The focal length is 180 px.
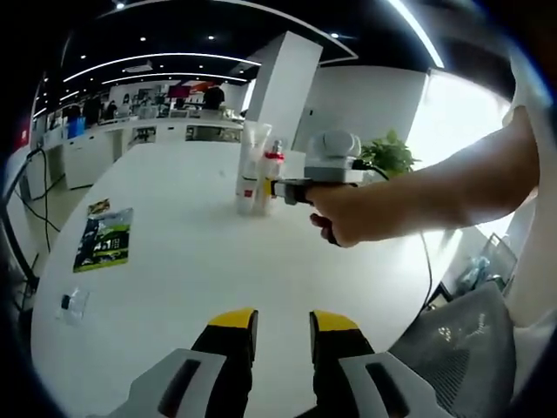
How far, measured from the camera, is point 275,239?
0.339 meters

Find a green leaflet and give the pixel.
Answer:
(103, 238)

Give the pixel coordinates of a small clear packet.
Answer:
[71, 303]

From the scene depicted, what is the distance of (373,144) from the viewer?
936 millimetres

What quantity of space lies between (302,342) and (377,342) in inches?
4.46

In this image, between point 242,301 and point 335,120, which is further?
point 335,120

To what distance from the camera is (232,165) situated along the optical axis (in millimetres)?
650

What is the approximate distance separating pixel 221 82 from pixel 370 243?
249.37 inches

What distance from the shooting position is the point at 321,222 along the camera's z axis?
0.273m

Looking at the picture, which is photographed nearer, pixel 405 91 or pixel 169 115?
pixel 405 91

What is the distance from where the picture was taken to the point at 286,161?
2.939ft

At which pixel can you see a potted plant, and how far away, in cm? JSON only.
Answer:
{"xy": [387, 155], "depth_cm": 87.7}

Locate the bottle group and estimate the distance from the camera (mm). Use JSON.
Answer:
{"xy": [254, 174], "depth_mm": 333}

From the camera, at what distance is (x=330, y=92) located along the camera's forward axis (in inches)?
102.74

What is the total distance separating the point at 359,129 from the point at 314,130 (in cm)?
95.2

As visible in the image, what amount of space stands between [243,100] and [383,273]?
20.828ft

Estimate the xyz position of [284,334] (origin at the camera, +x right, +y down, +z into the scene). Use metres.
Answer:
(-0.001, 0.125, 0.192)

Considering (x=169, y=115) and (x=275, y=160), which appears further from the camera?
(x=169, y=115)

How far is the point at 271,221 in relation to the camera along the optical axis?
389 millimetres

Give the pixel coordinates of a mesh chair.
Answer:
(452, 348)

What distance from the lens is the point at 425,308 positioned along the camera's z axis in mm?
268

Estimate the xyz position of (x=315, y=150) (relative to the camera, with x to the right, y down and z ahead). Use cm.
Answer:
(4.0, -10.3, 22.7)
